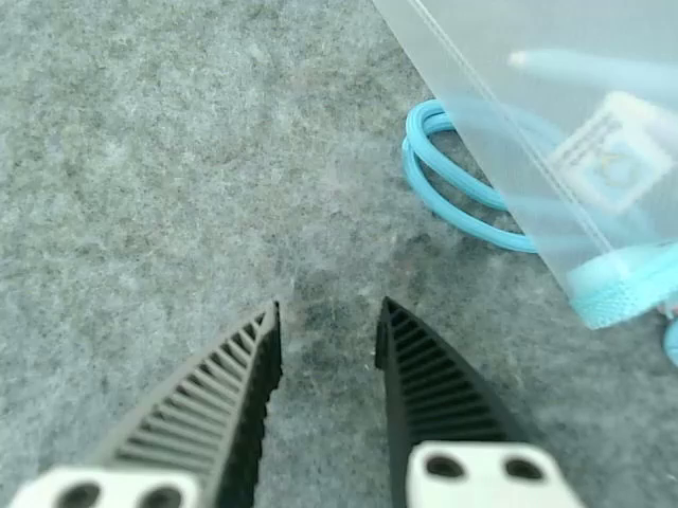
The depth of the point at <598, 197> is 15.4 cm.
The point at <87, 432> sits 14.9 cm from the camera.
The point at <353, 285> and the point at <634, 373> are 8.8 cm apart.
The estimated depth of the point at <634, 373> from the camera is 14.3 cm.
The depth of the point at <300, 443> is 14.6 cm.
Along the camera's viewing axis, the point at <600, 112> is 16.0 cm out.
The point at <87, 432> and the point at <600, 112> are 19.5 cm apart.
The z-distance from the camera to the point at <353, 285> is 15.5 cm.
